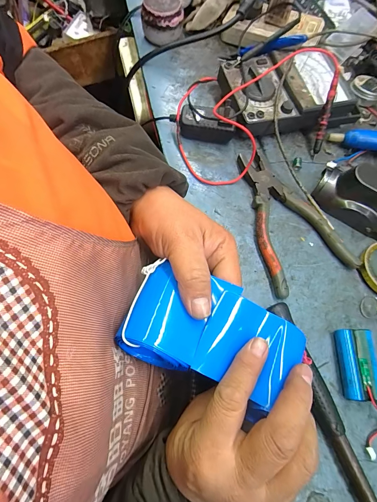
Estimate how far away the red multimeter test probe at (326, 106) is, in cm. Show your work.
Edge pixels: (338, 66), (314, 156)
Physical span ~ 12.3 cm
Span in the image = sqrt((338 - 314)**2 + (156 - 66)**2) = 93 px
Focal length ~ 290 px
Distance from the camera = focal length * physical span / span in the image = 290 * 12.3 / 93 = 38.4 cm
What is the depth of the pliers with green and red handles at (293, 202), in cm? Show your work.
Edge pixels: (257, 151), (357, 268)
Physical span ~ 18.9 cm
Span in the image = sqrt((357 - 257)**2 + (268 - 151)**2) = 154 px
Distance from the camera = focal length * physical span / span in the image = 290 * 18.9 / 154 = 35.6 cm
